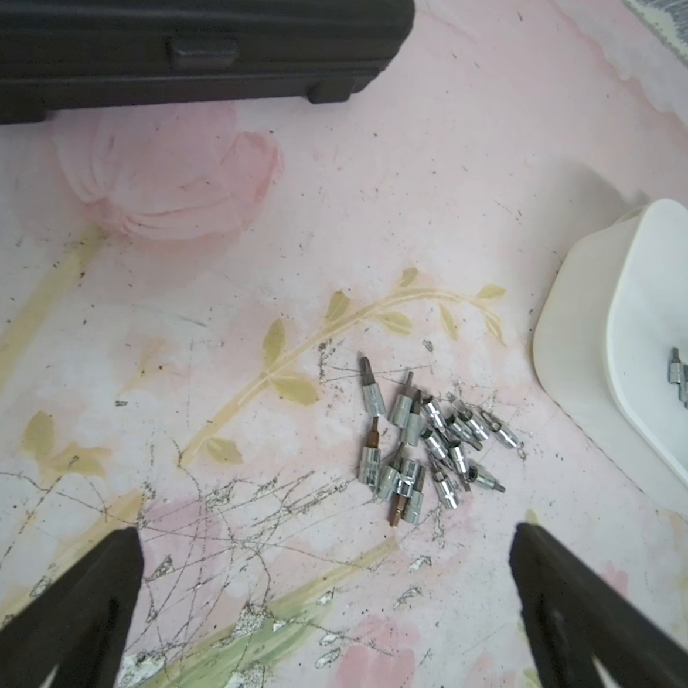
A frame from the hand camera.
Q1. Is the white storage box at column 647, row 293 closer to the left or right edge of the photo?
A1. right

Q2. Poking the white storage box at column 647, row 293 so it moves toward the image's vertical centre line: left or right side?
A2. right

